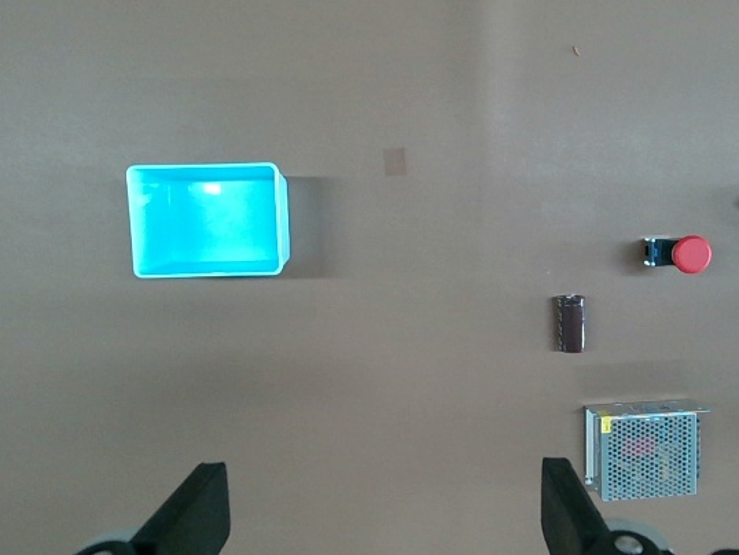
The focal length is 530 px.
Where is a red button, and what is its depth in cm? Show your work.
Pixel: (690, 253)
Edges: (678, 268), (706, 241)
Span in pixels = √((706 − 678)² + (268 − 241)²) = 39 px
Real span ≈ 3.8 cm
Depth = focal length × real span / span in pixels = 530 × 3.8 / 39 = 51.6 cm
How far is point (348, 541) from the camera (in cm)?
63.3
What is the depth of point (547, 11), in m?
0.570
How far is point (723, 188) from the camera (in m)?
0.601
